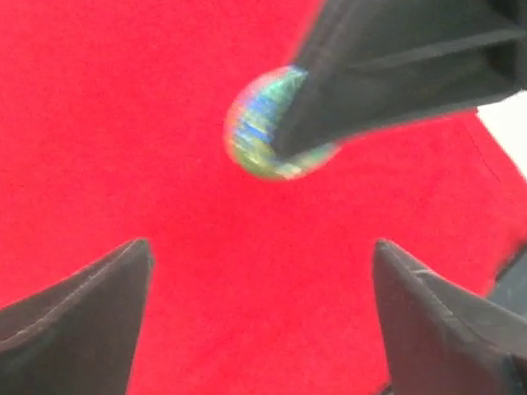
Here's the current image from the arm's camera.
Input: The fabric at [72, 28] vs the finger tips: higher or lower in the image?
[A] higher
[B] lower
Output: A
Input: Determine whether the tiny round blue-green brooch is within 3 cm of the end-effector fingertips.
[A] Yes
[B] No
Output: B
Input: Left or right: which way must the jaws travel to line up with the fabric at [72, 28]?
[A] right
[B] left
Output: B
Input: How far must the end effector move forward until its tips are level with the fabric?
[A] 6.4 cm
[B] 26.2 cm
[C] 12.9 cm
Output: B
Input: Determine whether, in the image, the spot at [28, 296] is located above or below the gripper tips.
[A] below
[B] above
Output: A
